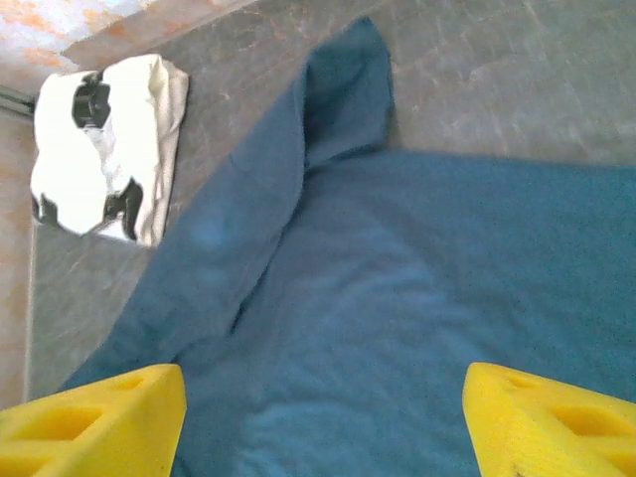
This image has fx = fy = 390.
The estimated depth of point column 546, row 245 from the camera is 0.28 m.
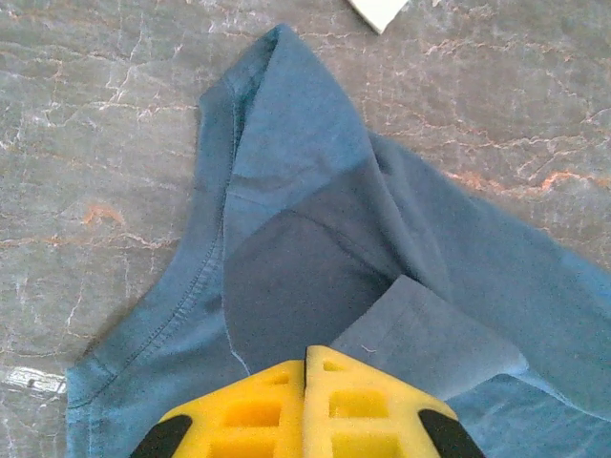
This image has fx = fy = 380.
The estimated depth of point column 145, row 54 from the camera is 0.19 m.
